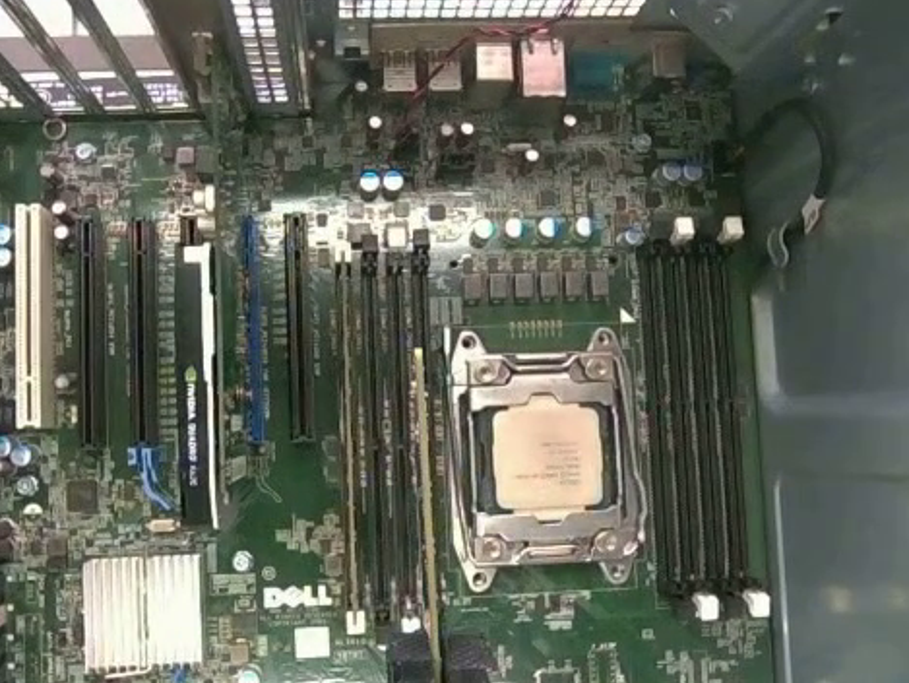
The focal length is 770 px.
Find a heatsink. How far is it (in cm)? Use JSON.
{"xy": [140, 600], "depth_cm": 28.9}
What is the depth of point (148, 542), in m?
0.299
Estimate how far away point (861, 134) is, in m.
0.252
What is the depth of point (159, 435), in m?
0.299
